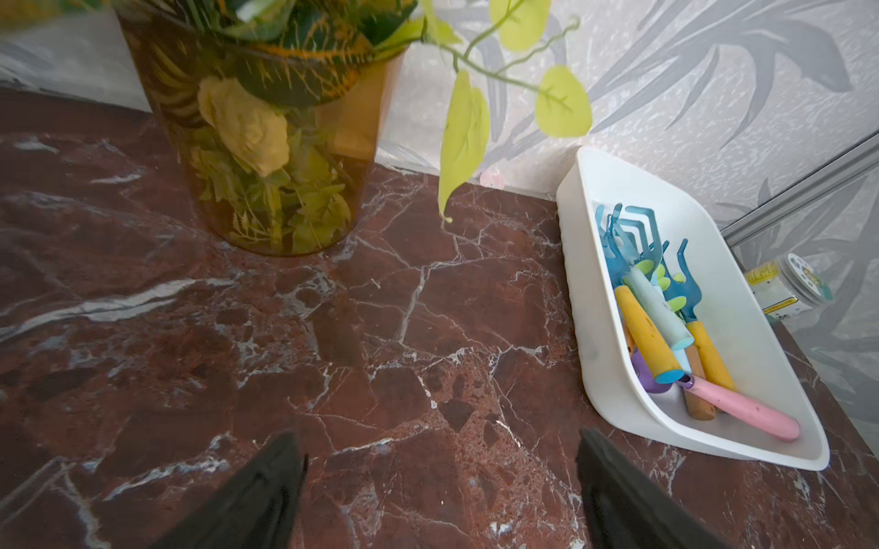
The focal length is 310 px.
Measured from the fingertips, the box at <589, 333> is 25.7 centimetres away.
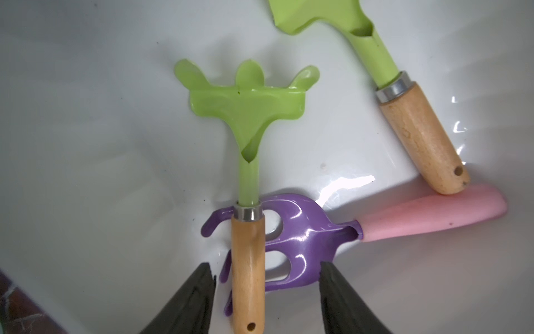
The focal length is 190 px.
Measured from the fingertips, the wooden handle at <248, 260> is 2.4 centimetres away.
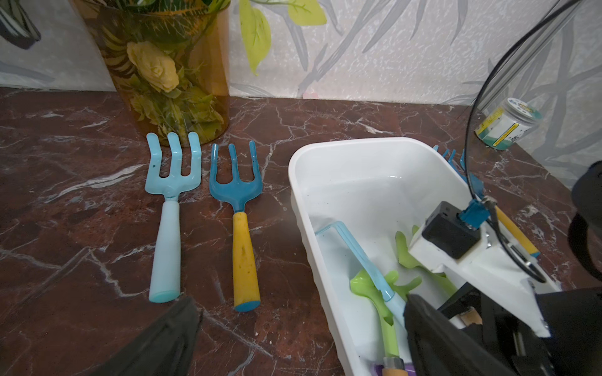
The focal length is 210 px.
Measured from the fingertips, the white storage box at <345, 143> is 23.6 centimetres away.
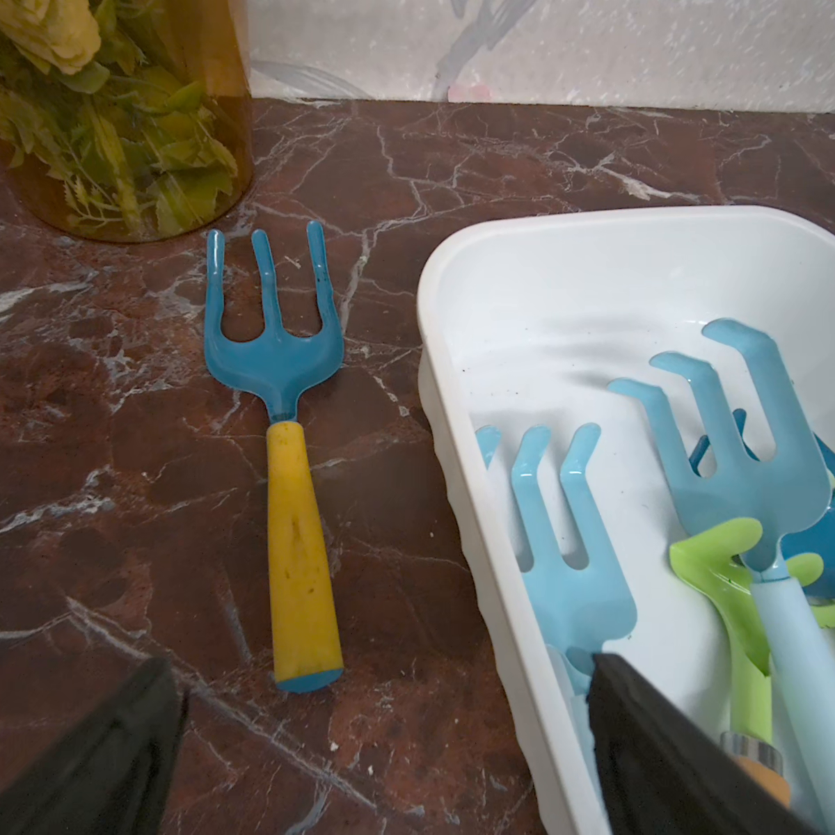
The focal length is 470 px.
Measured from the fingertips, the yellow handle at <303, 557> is 9.3 centimetres away.
